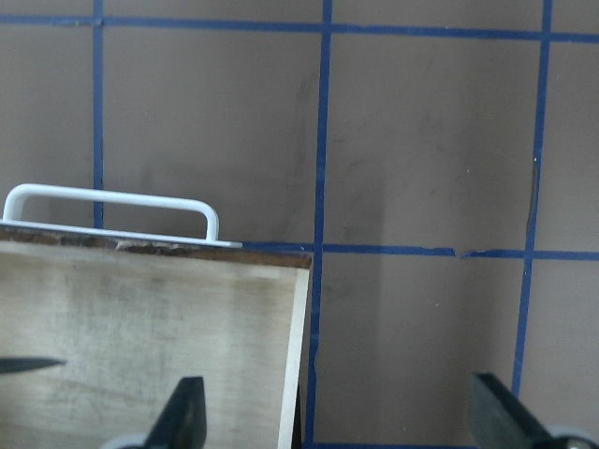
Question: How much more must the gripper move forward for its fingers to be level with the handle (cm)? Answer in JSON.
Answer: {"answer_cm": 18.4}

Question: Estimate how far the handle sits to the left or right of the gripper tips. Answer in cm. Answer in JSON. Use signs: + is right.
Answer: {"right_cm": -23.0}

